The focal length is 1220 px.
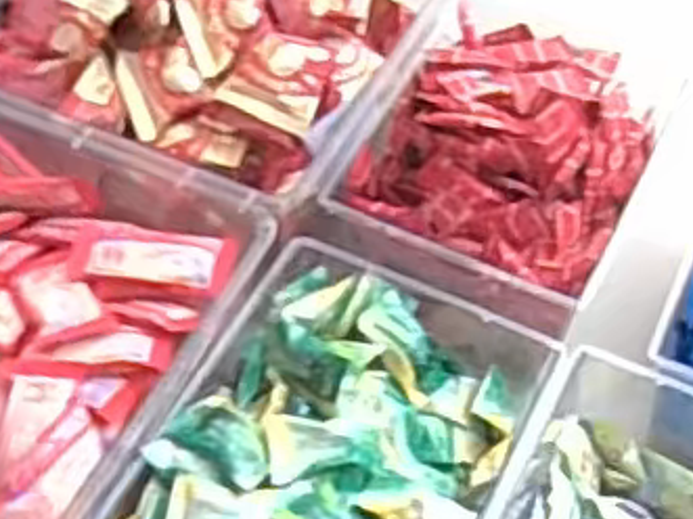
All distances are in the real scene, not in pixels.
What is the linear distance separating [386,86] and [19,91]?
0.813 feet

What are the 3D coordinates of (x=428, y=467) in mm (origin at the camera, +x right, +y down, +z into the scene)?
(52, 131, 768)

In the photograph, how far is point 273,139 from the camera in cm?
86.9

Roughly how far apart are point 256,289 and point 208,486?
6.01 inches

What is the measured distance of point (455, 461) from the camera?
0.775m

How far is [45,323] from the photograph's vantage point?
0.743 meters

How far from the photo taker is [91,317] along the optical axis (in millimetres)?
740

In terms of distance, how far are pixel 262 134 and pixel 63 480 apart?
0.304m

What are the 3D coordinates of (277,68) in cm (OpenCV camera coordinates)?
(-4.7, -13.3, 85.6)

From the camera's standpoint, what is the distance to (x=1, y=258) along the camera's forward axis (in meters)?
0.801

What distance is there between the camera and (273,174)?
881 millimetres

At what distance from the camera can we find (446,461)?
774 millimetres

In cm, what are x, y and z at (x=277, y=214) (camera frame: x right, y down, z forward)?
(-4.3, -2.9, 78.8)

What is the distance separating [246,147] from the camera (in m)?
0.879

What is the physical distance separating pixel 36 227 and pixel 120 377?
0.472 feet

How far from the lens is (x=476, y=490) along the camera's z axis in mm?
743

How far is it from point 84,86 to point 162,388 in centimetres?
25.7
